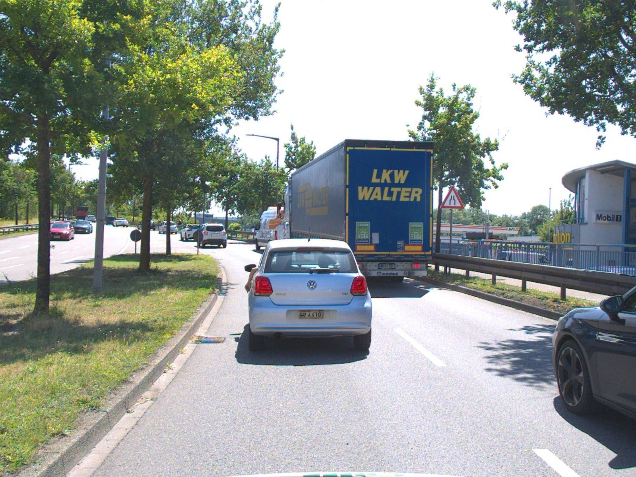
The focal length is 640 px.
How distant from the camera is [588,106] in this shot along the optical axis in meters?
13.2

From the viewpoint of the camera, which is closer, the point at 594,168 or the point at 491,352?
the point at 491,352

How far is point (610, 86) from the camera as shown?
40.7ft

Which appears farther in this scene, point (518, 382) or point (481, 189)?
point (481, 189)

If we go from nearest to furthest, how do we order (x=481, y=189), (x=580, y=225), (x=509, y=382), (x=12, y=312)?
1. (x=509, y=382)
2. (x=12, y=312)
3. (x=481, y=189)
4. (x=580, y=225)

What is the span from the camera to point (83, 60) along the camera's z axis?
8.70m

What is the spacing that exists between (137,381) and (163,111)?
5.40m

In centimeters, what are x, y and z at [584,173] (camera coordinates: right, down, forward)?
(1527, -357, 3675)

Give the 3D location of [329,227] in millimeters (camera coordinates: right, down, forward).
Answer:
(375, -320, 20571)

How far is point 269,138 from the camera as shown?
53.5 meters

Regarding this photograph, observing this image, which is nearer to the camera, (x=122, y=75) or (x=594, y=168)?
(x=122, y=75)

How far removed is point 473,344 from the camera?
910 cm

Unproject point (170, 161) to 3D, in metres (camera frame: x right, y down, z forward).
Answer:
(-4.77, -2.38, 20.73)

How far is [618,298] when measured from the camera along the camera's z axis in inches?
193

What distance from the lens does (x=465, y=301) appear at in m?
14.9

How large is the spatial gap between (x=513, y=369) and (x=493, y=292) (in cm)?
838

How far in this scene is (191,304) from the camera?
12.2 metres

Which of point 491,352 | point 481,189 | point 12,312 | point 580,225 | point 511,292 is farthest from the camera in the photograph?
point 580,225

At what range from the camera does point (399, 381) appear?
682 centimetres

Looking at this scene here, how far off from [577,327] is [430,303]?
8.83 metres

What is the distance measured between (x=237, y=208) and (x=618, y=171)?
134 ft

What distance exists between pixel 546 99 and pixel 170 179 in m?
12.7

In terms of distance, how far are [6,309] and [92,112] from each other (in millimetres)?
4550
